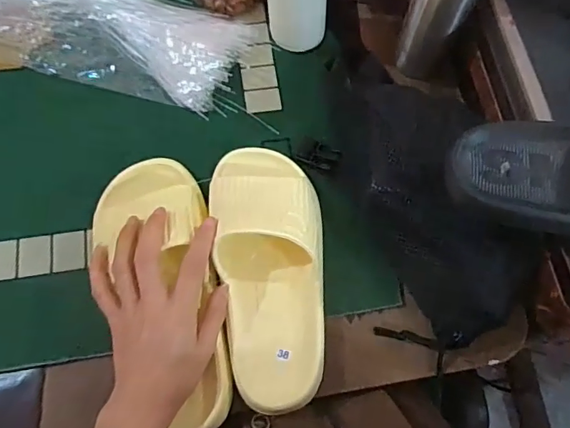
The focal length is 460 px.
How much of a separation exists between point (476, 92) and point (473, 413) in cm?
44.7

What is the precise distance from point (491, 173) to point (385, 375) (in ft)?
0.673

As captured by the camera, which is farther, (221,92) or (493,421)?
(493,421)

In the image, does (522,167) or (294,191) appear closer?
(522,167)

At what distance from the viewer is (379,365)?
1.380 ft

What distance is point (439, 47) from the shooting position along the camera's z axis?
51.4cm

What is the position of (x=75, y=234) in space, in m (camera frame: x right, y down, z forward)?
(-0.210, 0.022, 0.494)

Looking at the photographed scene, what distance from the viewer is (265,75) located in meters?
0.550

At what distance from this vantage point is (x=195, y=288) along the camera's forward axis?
391 millimetres

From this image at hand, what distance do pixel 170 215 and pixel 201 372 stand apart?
13.7 cm

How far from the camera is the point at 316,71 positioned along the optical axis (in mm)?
545

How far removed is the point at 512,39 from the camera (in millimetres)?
434

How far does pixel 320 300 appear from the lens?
426 mm

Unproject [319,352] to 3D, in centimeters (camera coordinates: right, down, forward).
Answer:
(3.2, 12.4, 40.8)

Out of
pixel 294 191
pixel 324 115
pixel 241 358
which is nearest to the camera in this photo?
pixel 241 358

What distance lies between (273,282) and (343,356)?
3.79 inches

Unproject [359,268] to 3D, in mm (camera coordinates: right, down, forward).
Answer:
(74, 53, 446)

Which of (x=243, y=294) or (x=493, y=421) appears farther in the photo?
(x=493, y=421)

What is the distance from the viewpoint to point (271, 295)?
0.437 m

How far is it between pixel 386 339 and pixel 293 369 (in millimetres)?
94

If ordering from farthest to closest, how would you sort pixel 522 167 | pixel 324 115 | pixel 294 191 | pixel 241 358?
pixel 324 115, pixel 294 191, pixel 241 358, pixel 522 167

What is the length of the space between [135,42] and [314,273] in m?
0.334

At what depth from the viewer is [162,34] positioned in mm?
507
